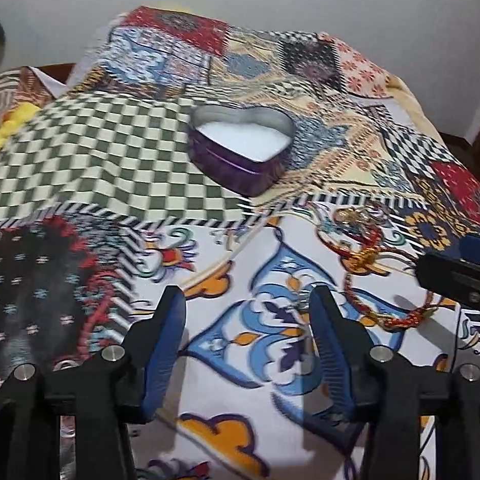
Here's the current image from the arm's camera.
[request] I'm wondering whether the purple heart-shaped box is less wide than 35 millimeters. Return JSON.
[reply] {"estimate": false}
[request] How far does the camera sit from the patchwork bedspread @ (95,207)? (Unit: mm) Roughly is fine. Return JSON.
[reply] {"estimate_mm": 204}
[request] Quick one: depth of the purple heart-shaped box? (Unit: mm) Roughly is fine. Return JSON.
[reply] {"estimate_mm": 247}
